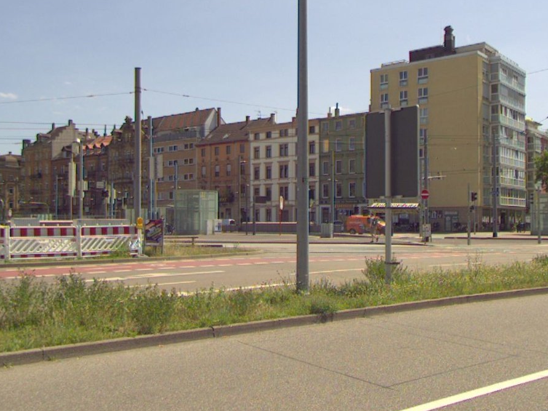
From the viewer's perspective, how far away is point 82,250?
61.7 ft

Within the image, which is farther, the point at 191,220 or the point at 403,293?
the point at 191,220

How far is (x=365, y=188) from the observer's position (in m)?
11.8

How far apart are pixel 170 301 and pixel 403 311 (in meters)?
3.31

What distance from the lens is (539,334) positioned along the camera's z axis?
24.4 ft

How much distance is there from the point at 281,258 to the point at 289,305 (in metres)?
10.9

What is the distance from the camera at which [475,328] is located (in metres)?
7.64

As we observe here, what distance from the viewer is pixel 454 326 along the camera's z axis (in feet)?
25.7

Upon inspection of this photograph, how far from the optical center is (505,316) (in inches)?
337

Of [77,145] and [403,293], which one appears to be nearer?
[403,293]

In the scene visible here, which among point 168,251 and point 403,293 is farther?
point 168,251

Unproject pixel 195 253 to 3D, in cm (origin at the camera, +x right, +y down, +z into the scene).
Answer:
(-278, 159, 2104)

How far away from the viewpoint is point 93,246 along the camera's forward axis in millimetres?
19232

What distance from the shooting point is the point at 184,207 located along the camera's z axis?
59.1 metres

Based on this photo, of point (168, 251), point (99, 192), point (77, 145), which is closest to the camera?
point (168, 251)

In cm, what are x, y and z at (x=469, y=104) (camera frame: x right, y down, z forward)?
(2551, -1268, 8088)

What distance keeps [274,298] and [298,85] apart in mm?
3319

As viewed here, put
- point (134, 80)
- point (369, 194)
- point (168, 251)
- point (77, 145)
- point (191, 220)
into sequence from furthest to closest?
1. point (191, 220)
2. point (77, 145)
3. point (134, 80)
4. point (168, 251)
5. point (369, 194)

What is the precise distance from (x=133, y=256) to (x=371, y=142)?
33.3 feet

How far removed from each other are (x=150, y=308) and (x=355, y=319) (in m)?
2.88

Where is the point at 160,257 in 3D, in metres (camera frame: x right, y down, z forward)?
(-3.60, 1.56, 18.88)

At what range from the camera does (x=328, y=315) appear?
8.25m

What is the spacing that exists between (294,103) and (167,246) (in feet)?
40.4
